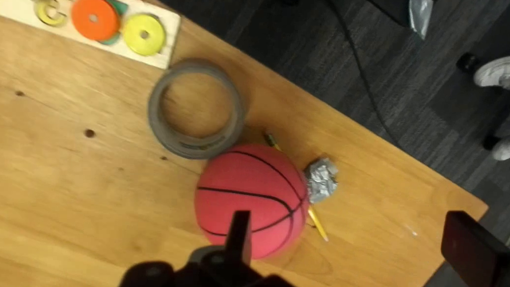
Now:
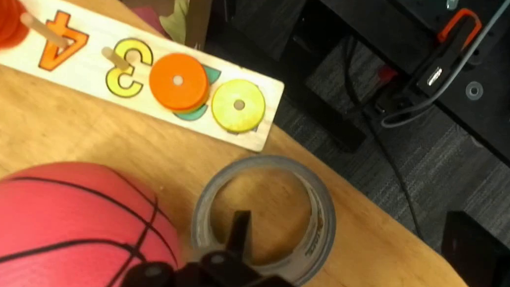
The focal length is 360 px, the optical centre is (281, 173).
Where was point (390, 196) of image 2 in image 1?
[336, 45]
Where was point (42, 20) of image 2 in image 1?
out of view
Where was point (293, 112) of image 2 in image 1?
out of view
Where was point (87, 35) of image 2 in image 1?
out of view
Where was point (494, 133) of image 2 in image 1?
out of view
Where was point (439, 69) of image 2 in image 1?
out of view
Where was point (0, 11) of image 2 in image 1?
out of view
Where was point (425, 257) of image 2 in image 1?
[303, 99]
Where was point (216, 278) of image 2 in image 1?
on the gripper
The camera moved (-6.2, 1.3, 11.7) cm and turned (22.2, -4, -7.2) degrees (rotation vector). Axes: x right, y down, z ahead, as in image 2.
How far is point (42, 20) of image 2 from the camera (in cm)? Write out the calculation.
In image 1: out of view, so can't triangulate
Estimated depth ≈ 23.8 cm
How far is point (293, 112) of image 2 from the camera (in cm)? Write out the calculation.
In image 1: out of view, so can't triangulate
Estimated depth ≈ 115.4 cm
